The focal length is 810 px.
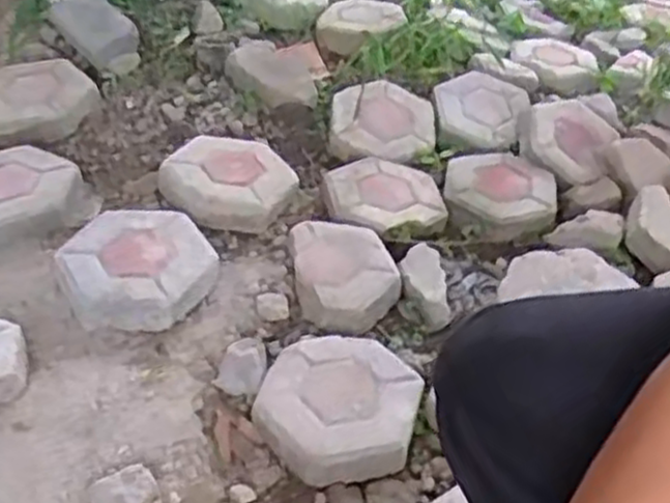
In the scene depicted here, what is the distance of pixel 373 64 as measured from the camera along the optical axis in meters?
1.690

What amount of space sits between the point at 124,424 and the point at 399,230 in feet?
1.789

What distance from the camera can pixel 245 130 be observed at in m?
1.535

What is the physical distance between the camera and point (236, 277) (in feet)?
3.996

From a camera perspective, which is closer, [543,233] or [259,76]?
[543,233]

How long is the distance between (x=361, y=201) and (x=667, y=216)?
0.533m

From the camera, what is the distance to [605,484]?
43.4cm

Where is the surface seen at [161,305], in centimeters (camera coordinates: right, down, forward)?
(-23.4, 7.3, 112.0)

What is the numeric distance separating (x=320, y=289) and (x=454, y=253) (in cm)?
29.2

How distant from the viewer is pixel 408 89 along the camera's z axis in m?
1.664

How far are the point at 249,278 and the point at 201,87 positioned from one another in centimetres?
56.6

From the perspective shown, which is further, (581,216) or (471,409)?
(581,216)

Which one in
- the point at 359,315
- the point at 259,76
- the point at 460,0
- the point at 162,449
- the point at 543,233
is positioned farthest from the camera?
the point at 460,0

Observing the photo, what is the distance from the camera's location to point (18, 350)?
104.4 centimetres

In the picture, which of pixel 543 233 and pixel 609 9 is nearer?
pixel 543 233

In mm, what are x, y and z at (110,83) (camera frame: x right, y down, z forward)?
(-423, -318, 1562)

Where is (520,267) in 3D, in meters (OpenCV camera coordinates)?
(0.303, 0.026, 1.298)

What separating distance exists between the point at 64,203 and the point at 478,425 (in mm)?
911

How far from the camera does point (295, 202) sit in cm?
139.9

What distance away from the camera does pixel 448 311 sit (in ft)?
3.938

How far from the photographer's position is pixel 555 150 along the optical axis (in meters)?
1.535

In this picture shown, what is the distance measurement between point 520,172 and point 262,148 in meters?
0.479

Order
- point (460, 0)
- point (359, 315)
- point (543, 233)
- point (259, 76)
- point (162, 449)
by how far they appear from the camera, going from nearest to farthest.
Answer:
point (162, 449)
point (359, 315)
point (543, 233)
point (259, 76)
point (460, 0)
